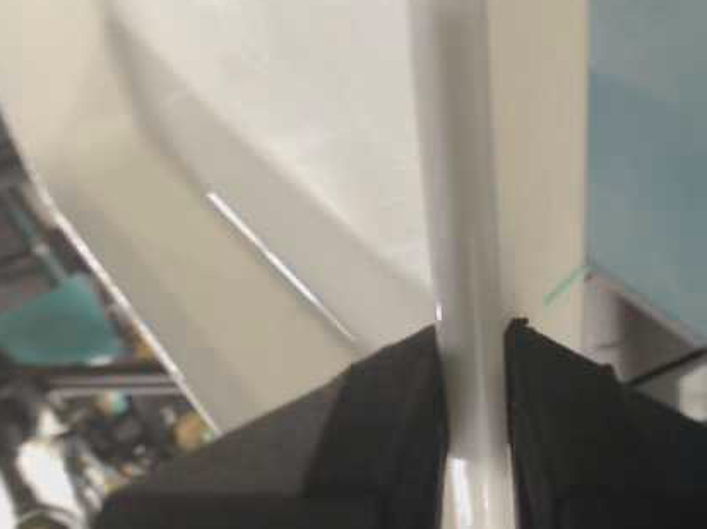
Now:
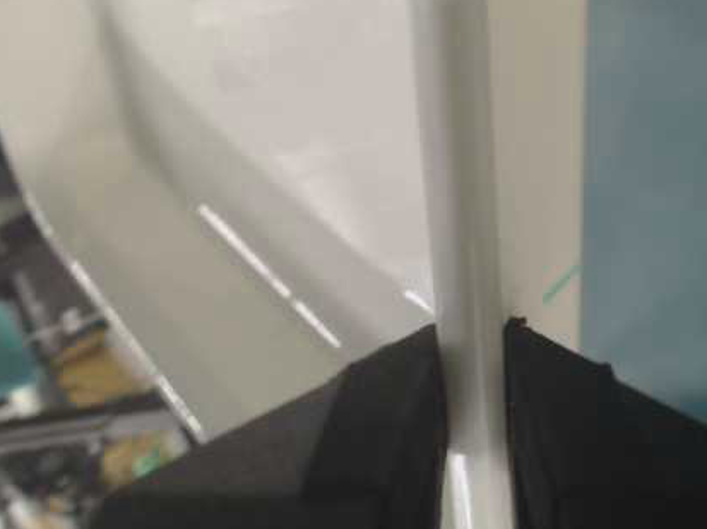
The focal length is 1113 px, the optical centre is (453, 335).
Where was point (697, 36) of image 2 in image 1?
out of view
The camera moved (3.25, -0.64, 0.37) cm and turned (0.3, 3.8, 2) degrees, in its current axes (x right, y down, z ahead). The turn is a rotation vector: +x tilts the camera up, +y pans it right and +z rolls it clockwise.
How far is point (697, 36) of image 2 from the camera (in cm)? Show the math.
In image 1: out of view, so can't triangulate
Estimated depth ≈ 44.0 cm
